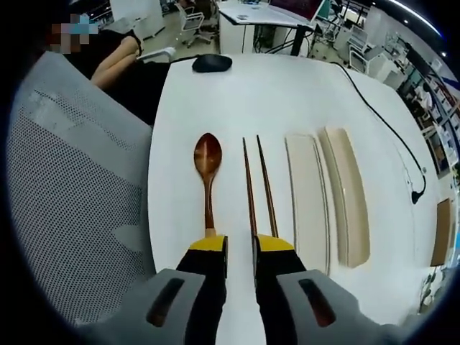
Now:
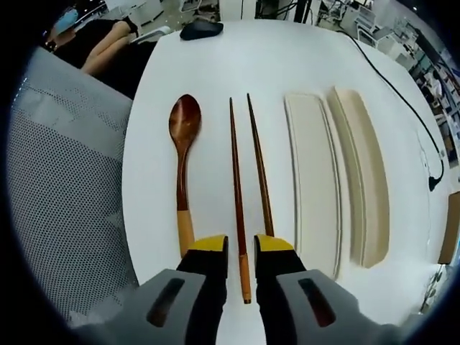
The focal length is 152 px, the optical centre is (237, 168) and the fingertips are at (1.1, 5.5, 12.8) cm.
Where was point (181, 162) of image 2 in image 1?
[207, 191]
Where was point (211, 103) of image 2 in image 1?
[228, 141]
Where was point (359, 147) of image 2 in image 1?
[343, 177]
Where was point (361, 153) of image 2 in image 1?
[344, 181]
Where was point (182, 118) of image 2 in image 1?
[207, 154]
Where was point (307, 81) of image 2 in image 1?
[303, 122]
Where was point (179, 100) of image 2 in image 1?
[202, 138]
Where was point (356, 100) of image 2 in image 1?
[343, 137]
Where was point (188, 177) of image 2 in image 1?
[213, 203]
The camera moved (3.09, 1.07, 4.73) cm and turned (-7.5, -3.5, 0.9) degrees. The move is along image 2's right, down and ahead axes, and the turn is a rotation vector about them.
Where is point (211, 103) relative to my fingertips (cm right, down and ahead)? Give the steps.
Same point in image 1: (228, 141)
Lens distortion: small
Corrected for the turn = (228, 141) rotated by (7.5, 3.5, -0.9) degrees = (237, 120)
Parallax in x = 237 - 211 = 26 px
Pixels from centre = 237 - 237 = 0 px
Depth = (focal length * move right - pixels from centre * move ahead) / parallax = (152 * 3.09 - 0 * 4.73) / 26 = (469.68 - 0) / 26 = 469.68 / 26 = 18.1 cm
Right of the camera: about -3.3 cm
Down from the camera: about -8.4 cm
Offset = (right, down, depth) - fingertips = (-3.3, -8.4, 18.1) - (1.1, 5.5, 12.8) = (-4.4, -13.9, 5.3) cm
Would the fingertips close on that exact spot? no
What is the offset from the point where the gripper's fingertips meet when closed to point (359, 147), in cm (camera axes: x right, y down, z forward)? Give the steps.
Same point in image 1: (343, 177)
Lens distortion: too large to triangulate
Estimated depth: about 14.1 cm
Right of the camera: about 14.9 cm
Down from the camera: about -2.5 cm
Offset = (right, down, depth) - fingertips = (14.9, -2.5, 14.1) - (1.1, 5.5, 12.8) = (13.8, -8.0, 1.3) cm
Would the fingertips close on that exact spot? no
